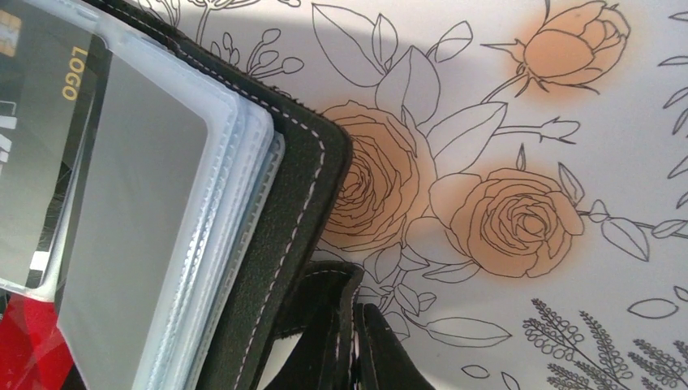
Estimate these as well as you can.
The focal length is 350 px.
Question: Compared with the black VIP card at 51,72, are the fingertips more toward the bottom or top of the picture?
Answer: bottom

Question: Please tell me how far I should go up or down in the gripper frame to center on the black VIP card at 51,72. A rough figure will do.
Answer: 6 cm up

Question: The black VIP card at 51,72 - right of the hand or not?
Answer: no

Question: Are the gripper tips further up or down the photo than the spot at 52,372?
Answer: up

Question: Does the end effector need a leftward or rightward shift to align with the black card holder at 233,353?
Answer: left

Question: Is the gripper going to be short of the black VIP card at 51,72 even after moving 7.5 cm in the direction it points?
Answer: no

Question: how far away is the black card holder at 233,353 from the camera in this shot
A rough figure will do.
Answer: about 8 cm

